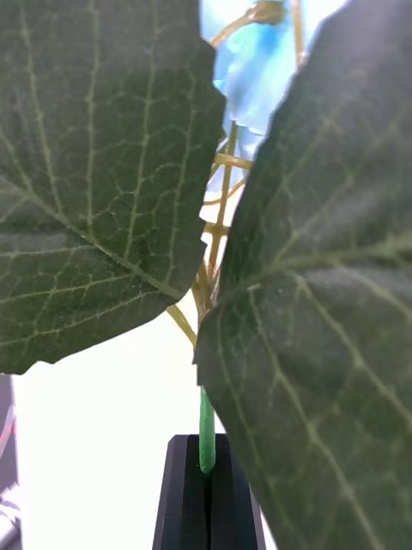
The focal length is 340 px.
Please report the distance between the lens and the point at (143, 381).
Roughly 0.435 m
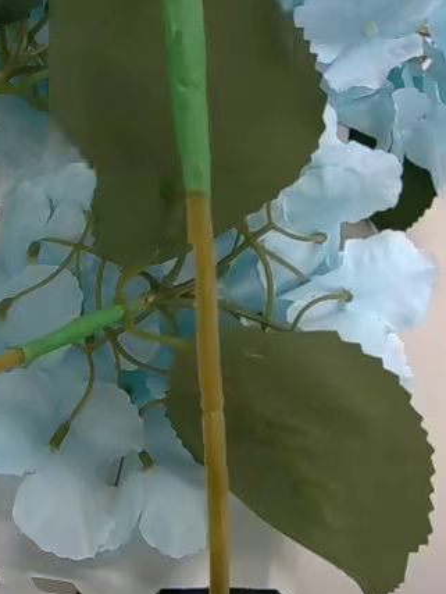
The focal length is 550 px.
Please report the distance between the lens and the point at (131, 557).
Roughly 0.201 m
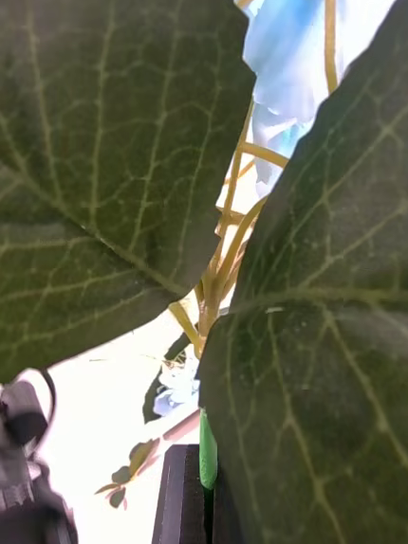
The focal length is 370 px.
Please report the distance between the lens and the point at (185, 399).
Roughly 0.627 m
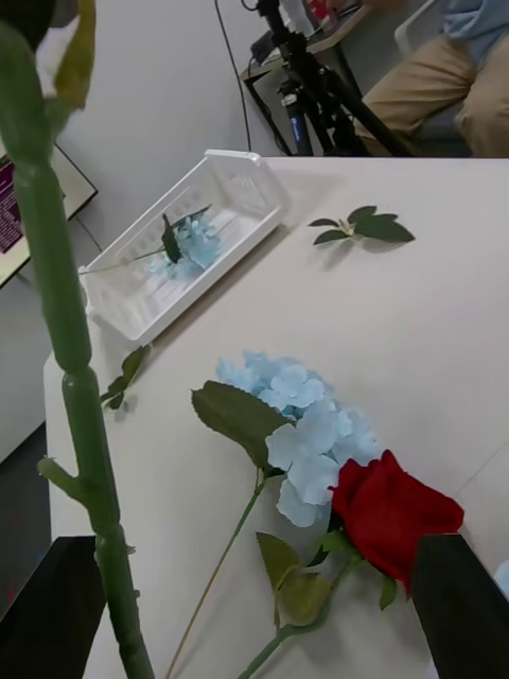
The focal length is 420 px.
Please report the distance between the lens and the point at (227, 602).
Roughly 0.339 m
